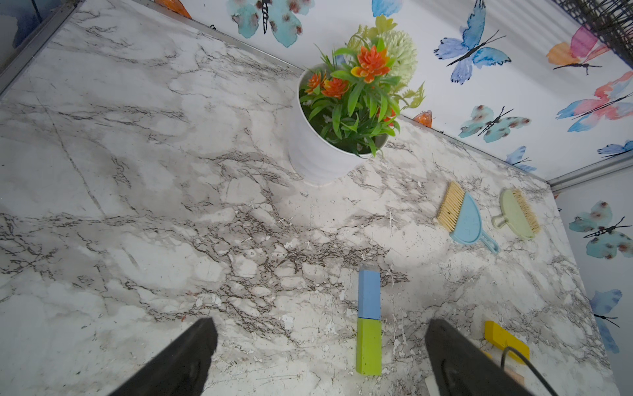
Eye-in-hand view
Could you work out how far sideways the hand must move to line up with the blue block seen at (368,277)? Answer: Right: 7.1 centimetres
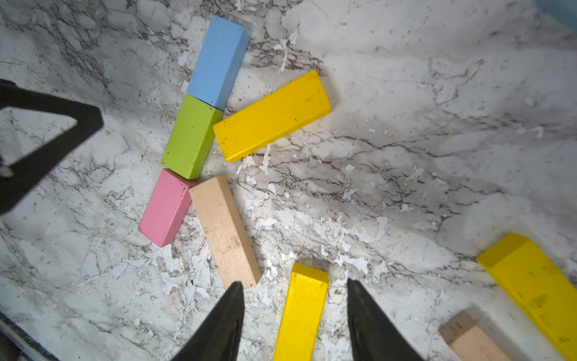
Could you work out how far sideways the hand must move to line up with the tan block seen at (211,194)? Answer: Left: 6.7 centimetres
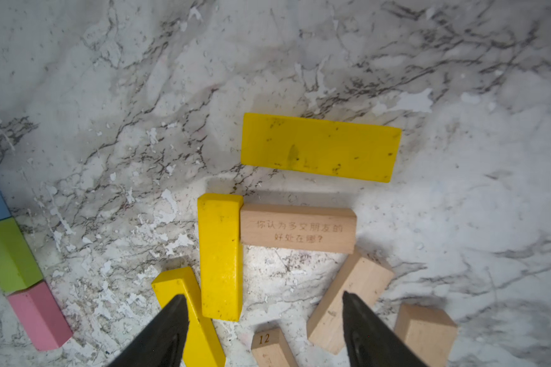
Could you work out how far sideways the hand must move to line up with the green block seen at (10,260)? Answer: Left: 21.9 centimetres
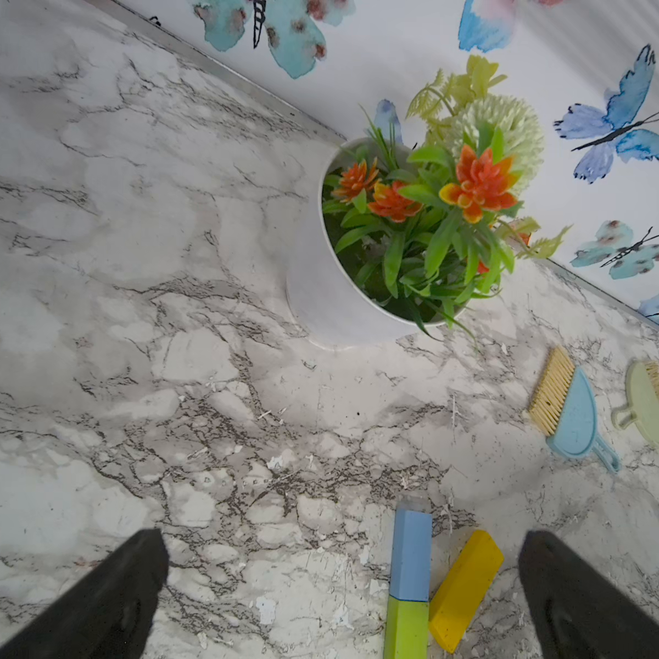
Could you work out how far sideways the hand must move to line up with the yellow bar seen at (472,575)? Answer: Right: 11.5 centimetres
